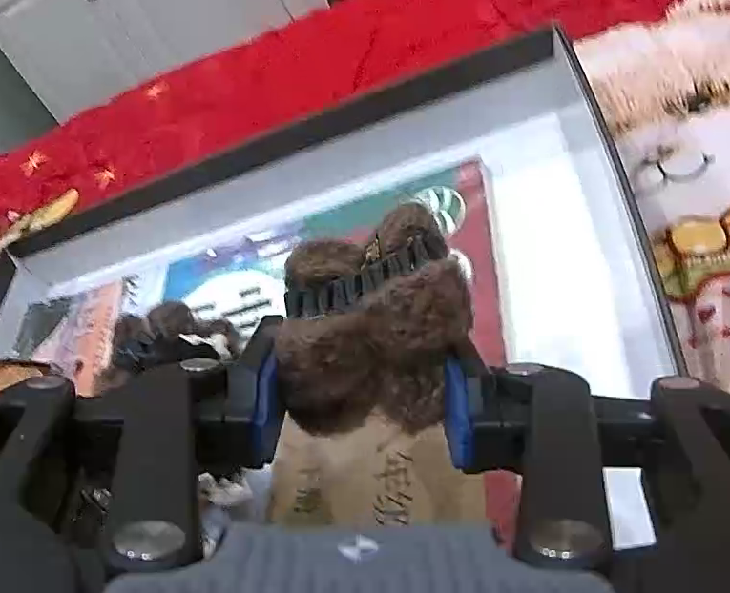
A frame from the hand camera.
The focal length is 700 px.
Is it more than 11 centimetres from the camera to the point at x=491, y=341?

Yes

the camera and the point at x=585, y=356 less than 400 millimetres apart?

Yes

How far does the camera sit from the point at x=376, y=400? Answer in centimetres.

13.0 centimetres

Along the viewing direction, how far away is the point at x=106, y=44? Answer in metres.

1.820 metres

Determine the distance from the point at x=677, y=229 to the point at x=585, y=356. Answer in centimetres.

5.6 centimetres

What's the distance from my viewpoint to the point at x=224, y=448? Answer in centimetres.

9.9 centimetres

